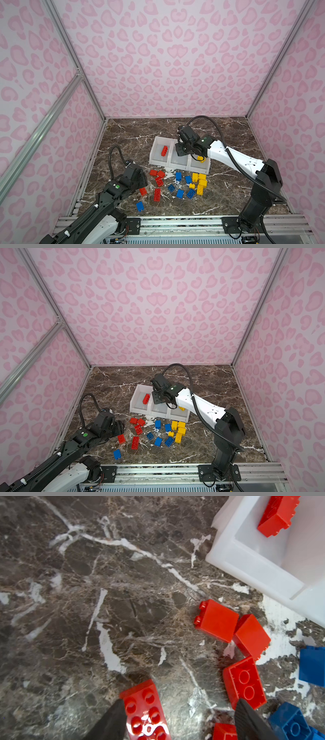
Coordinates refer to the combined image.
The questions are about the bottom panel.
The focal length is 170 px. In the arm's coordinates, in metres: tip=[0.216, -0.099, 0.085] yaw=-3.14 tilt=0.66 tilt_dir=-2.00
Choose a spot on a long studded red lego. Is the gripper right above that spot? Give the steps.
Long studded red lego: at (148, 722)
Where the gripper would land: (153, 676)
Offset right in the image: about -0.007 m
Offset up in the image: about -0.031 m
Image right, in the arm's axes = (cos(yaw), sin(yaw)) = (cos(-3.14), sin(-3.14)) = (-1.000, -0.002)
Image up, in the arm's axes = (-sin(yaw), cos(yaw)) = (0.002, -1.000)
Move = offset right * image right + offset up * image up = -0.007 * (-1.000, -0.002) + (-0.031) * (0.002, -1.000) = (0.007, 0.031) m
Target = tip + move = (0.216, -0.099) + (0.007, 0.031) = (0.223, -0.068) m
Distance to move = sqrt(0.007^2 + 0.031^2) = 0.032 m
Lined up (within 0.02 m)? 0.032 >= 0.02, so no
